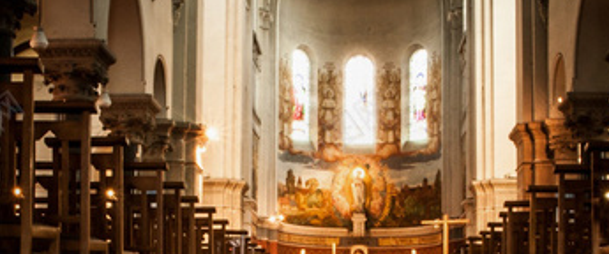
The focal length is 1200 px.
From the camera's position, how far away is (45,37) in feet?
35.7

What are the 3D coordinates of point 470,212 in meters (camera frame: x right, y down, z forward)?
(3.64, 1.88, 26.16)

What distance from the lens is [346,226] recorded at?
33.9m

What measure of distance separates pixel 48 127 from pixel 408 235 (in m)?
25.9

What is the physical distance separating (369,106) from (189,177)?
18644 millimetres

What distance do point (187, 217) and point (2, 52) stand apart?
2.76 metres

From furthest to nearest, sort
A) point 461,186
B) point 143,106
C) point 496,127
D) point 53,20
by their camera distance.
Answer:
1. point 461,186
2. point 496,127
3. point 143,106
4. point 53,20

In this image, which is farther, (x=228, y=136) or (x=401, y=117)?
(x=401, y=117)

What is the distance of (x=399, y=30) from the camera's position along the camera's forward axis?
36439 millimetres

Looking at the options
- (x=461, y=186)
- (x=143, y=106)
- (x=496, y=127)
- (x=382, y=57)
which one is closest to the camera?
(x=143, y=106)

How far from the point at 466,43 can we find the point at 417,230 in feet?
20.2

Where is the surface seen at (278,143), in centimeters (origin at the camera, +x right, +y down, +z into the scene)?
(-76, 49, 3487)

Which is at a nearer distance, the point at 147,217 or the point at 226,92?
the point at 147,217

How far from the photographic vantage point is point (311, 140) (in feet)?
119

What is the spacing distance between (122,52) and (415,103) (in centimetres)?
2225

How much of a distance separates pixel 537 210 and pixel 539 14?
19.7 ft

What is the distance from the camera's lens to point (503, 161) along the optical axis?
74.5 feet

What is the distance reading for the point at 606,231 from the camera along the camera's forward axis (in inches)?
355

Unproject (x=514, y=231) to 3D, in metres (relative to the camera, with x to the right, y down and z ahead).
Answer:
(2.10, 1.05, 11.86)

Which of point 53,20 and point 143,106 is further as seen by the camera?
point 143,106

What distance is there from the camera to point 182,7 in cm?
1784

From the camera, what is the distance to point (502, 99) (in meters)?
22.7

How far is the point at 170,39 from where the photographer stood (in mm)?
16685
